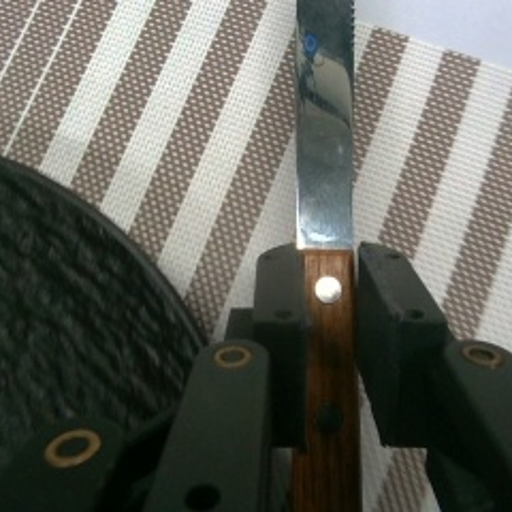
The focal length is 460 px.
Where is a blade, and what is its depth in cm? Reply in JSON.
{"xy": [325, 30], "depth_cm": 9.9}
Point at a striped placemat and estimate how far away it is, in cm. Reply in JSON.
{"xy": [126, 92], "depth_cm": 14.1}
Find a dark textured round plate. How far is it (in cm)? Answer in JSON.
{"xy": [13, 325], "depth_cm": 11.7}
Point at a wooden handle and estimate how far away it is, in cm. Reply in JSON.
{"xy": [327, 464], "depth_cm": 8.8}
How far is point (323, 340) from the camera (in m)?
0.092
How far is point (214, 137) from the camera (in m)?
0.137
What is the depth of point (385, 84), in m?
0.139
